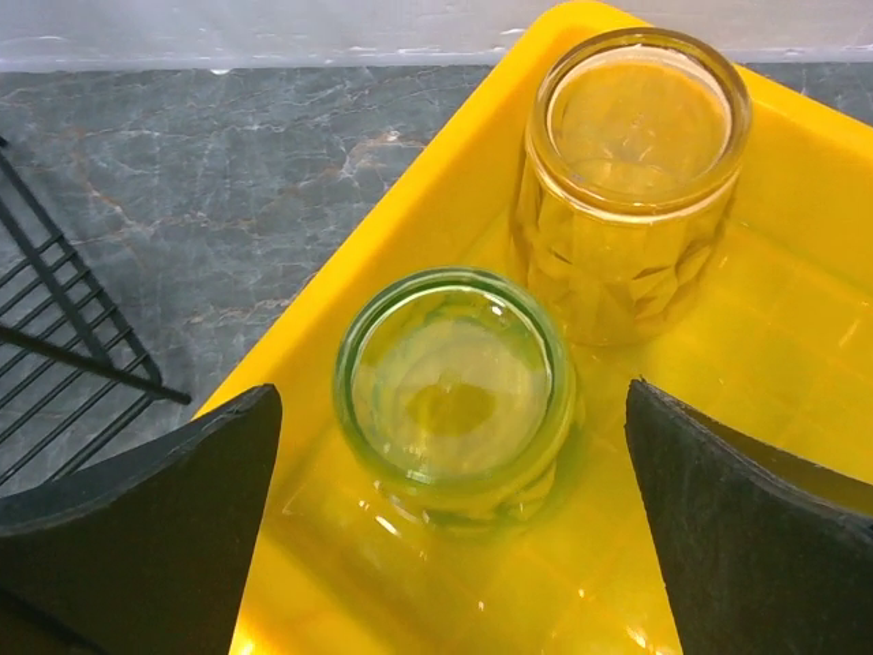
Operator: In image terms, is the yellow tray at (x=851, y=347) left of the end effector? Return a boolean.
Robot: False
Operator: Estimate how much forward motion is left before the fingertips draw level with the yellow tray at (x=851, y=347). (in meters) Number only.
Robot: 0.054
